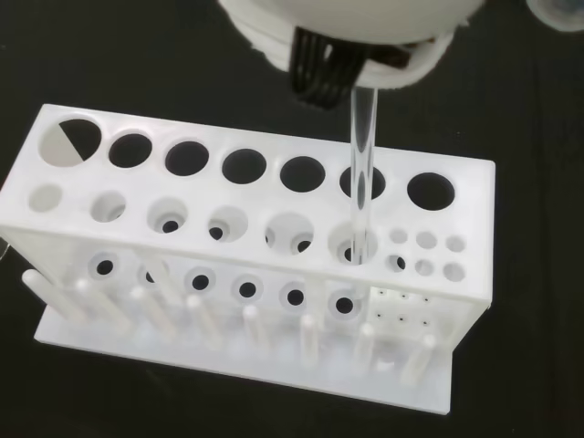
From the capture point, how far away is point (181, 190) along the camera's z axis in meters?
0.26

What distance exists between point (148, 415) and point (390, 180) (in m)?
0.18

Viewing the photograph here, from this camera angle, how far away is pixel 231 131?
27.9 centimetres

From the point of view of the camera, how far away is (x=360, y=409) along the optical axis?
0.30 metres

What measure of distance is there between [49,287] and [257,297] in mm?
112

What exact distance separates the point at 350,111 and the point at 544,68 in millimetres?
146

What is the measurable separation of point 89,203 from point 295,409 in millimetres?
150

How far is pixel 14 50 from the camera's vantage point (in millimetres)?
429

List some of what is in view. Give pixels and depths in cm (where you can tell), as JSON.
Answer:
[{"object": "white test tube rack", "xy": [247, 247], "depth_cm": 24.9}, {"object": "clear glass rod", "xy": [362, 174]}]

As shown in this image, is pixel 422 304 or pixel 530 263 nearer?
pixel 422 304

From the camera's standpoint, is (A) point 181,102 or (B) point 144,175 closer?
(B) point 144,175

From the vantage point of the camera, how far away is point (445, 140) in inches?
14.97

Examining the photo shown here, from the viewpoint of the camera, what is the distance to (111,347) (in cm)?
31.5

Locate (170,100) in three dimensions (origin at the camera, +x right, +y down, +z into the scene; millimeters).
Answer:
(-90, -86, 403)

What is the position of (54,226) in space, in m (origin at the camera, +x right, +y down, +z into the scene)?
(-0.110, 0.003, 0.257)

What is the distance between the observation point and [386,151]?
0.27 m

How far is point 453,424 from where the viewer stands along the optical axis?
0.29m

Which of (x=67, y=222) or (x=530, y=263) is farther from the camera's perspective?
(x=530, y=263)
